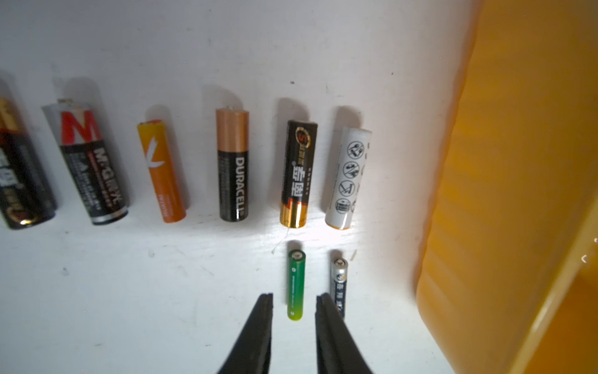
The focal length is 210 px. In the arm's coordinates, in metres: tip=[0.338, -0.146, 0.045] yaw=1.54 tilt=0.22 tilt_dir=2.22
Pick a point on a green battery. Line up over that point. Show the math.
Green battery: pixel (296, 275)
Spot straight below the gripper: (289, 264)
Error right in the picture ≈ 0.004 m
Error up in the picture ≈ -0.006 m
Picture right, in the arm's axes = (cos(yaw), sin(yaw)) = (cos(1.54), sin(1.54)) = (0.031, 1.000)
Picture up, in the arm's axes = (-sin(yaw), cos(yaw)) = (-1.000, 0.031)
Move = error right × picture right + error up × picture up = 0.004 × (0.031, 1.000) + (-0.006) × (-1.000, 0.031) = (0.006, 0.004) m
New position = tip + move = (0.338, -0.146) + (0.006, 0.004) = (0.344, -0.142) m
Length of the move = √(0.006² + 0.004²) = 0.007 m
Lined up already (within 0.02 m)? 0.007 < 0.02, so yes
